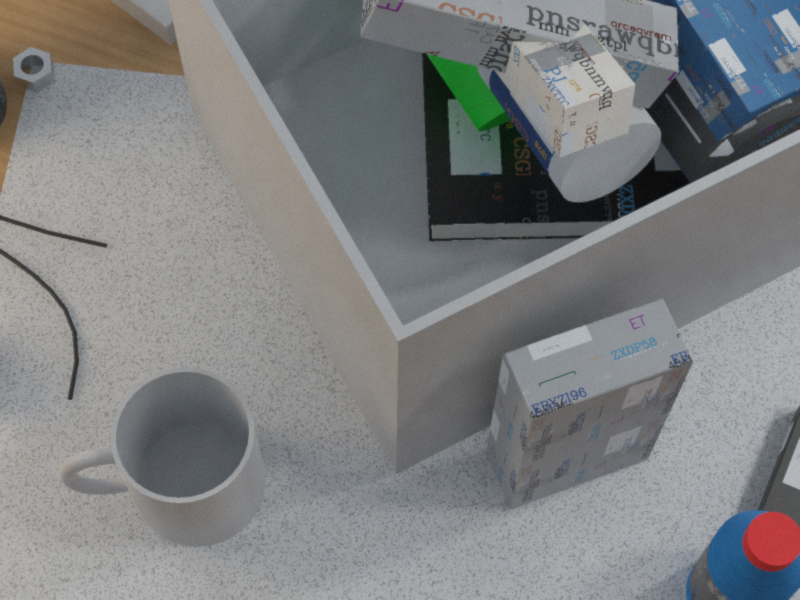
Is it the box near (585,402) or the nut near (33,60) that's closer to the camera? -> the box
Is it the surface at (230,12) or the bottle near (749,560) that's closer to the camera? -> the bottle near (749,560)
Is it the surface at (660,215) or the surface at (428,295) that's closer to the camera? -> the surface at (660,215)
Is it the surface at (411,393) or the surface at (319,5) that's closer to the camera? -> the surface at (411,393)
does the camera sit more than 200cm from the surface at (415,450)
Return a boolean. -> false
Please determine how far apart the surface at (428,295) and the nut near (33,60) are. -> 33.0cm
